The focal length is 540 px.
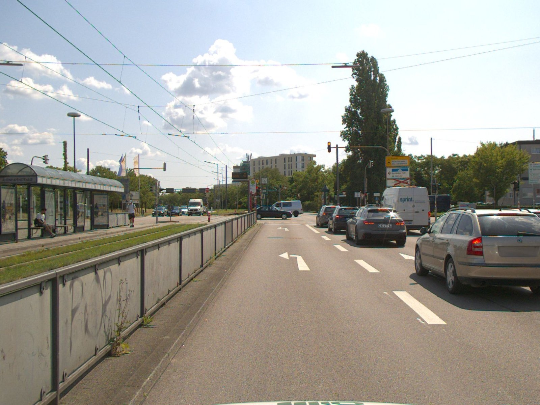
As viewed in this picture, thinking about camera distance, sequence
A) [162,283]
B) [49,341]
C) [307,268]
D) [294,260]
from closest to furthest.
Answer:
[49,341]
[162,283]
[307,268]
[294,260]

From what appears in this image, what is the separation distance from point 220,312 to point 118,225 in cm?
2993

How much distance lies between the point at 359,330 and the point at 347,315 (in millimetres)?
913

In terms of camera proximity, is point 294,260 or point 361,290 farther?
point 294,260

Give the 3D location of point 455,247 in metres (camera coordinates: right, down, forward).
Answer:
(3.22, 0.74, 9.33)

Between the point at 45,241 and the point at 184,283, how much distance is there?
48.9 ft

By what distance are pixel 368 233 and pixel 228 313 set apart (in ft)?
45.2

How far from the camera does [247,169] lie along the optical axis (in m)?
34.1

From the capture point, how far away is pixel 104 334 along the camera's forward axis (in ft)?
16.6

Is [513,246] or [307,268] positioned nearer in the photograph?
[513,246]

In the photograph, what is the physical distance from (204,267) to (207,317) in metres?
4.20

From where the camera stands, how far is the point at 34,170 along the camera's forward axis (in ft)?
72.8

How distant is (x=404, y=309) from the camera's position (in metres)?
7.96

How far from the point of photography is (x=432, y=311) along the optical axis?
792 centimetres

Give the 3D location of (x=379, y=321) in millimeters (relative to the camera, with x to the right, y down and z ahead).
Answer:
(1457, 1511, 7194)

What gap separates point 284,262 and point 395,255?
3883 millimetres

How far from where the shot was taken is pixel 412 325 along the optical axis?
6969 mm

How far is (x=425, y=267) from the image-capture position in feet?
38.9

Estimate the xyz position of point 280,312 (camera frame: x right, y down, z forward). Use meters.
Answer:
(0.16, 1.49, 7.76)

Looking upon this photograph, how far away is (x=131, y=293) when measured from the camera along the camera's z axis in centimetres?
591

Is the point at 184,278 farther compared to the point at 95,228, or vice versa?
the point at 95,228

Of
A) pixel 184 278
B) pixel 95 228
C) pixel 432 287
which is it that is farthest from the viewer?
pixel 95 228

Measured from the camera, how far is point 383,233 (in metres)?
20.6
